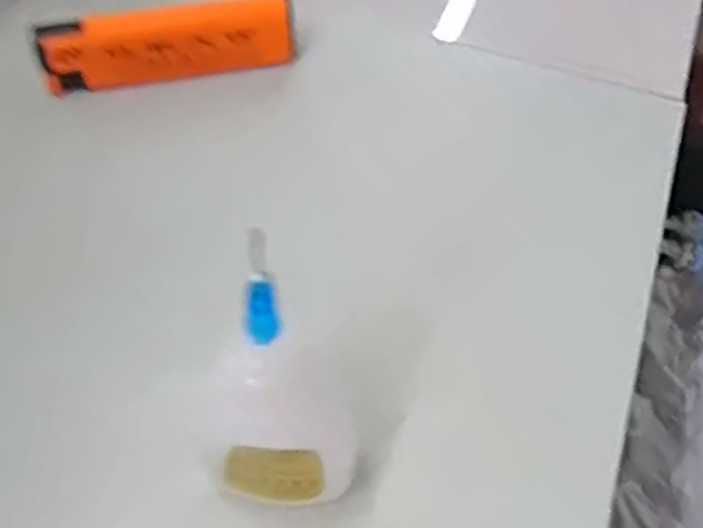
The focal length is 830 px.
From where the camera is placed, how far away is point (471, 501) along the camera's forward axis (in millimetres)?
199

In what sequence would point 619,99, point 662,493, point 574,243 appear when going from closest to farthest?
point 574,243, point 619,99, point 662,493

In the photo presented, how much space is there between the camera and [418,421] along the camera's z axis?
207 mm

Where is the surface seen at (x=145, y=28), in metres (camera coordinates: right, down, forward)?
(-0.064, -0.073, 0.256)

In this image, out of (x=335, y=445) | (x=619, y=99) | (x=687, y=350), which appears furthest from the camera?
(x=687, y=350)

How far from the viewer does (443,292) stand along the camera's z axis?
231 millimetres

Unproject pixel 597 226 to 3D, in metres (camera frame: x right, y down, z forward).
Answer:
(0.073, -0.011, 0.246)

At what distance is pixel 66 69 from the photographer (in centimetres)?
25.8

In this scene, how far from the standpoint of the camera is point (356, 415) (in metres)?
0.20

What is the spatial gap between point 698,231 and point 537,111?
1.515ft

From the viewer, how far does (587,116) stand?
0.886 feet

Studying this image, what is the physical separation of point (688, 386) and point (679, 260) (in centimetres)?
10.5

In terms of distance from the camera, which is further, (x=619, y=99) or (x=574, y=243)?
(x=619, y=99)

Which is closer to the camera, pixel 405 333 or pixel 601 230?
pixel 405 333

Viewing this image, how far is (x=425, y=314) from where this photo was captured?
0.734 feet

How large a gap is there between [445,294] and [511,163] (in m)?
0.06

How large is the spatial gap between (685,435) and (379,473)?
0.46 m

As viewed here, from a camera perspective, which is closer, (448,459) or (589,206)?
(448,459)

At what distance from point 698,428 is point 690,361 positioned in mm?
54

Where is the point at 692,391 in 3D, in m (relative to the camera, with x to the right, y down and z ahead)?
(0.253, 0.095, 0.614)

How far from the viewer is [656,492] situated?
56.2 centimetres

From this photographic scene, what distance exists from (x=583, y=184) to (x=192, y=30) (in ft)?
0.43

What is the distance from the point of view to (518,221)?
9.79 inches
